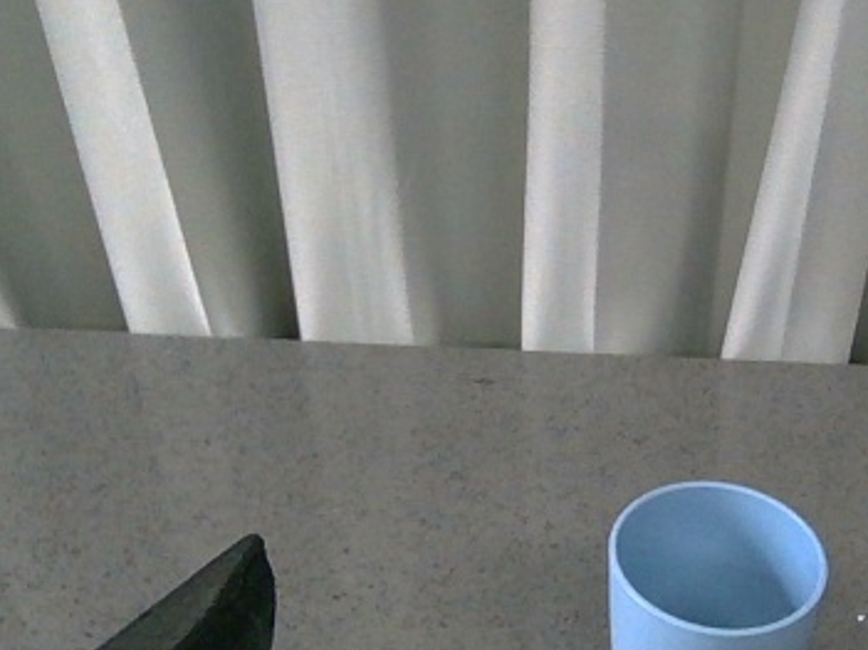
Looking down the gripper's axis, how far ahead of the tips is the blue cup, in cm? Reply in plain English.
Along the tool axis, the blue cup sits beyond the tool tip by 23.2 centimetres.
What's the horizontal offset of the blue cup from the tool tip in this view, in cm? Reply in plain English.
The left/right displacement of the blue cup relative to the tool tip is 4.7 centimetres to the right.
